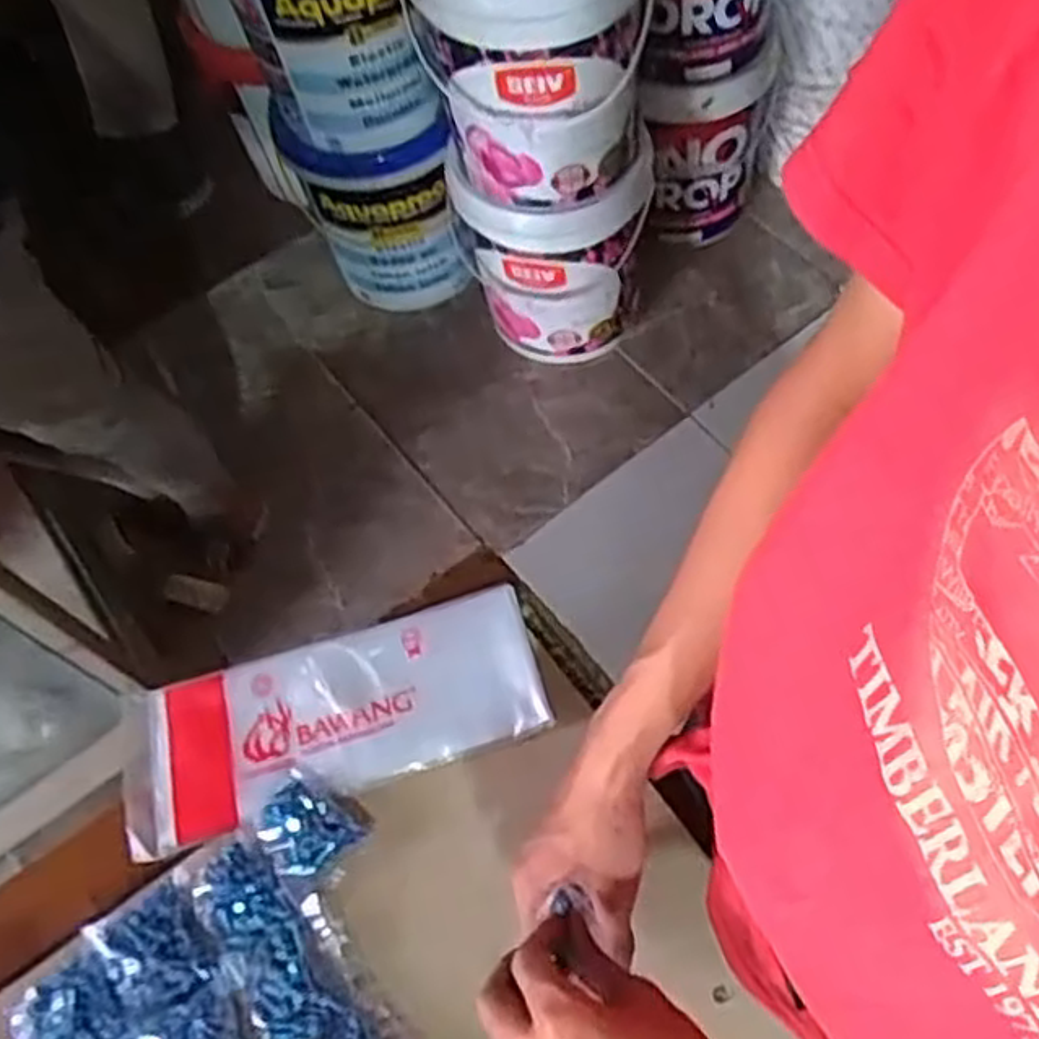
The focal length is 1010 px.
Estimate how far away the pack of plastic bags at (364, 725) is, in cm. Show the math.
Opposite edges: (125, 790), (534, 650)
Actual span ≈ 29.2 cm
Apparent span = √((534 - 125)² + (790 - 650)²) = 432 px
Depth = focal length · actual span / apparent span = 1010 · 29.2 / 432 = 68.3 cm
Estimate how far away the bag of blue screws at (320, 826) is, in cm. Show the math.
Opposite edges: (349, 795), (280, 871)
Actual span ≈ 6.5 cm
Apparent span = √((349 - 280)² + (871 - 795)²) = 103 px
Depth = focal length · actual span / apparent span = 1010 · 6.5 / 103 = 63.7 cm
